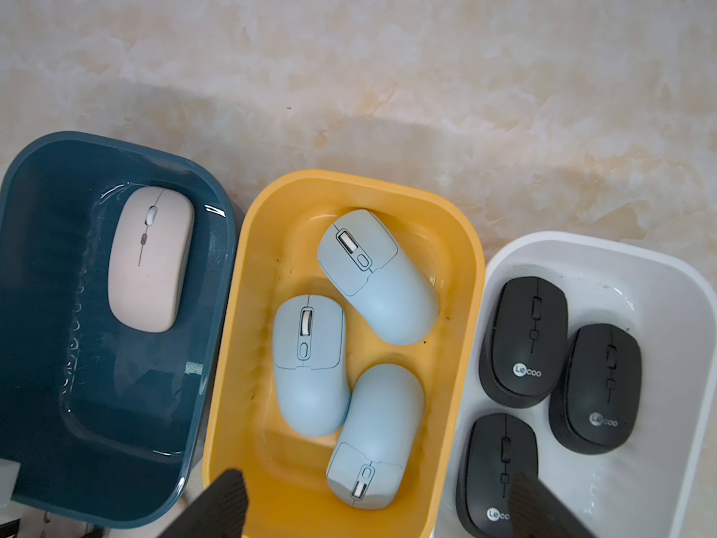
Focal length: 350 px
**Question:** Tell me the width of the light blue mouse at (311, 321) in the real world.
**Answer:** 0.055 m

**Question:** Guess how far the light blue mouse at (311, 321) is from the lens.
**Answer:** 0.266 m

**Question:** Give the depth of the yellow bin at (301, 523) relative to the camera.
**Answer:** 0.260 m

**Question:** dist the yellow bin at (301, 523) to the light blue mouse at (311, 321)?
**Answer:** 0.142 m

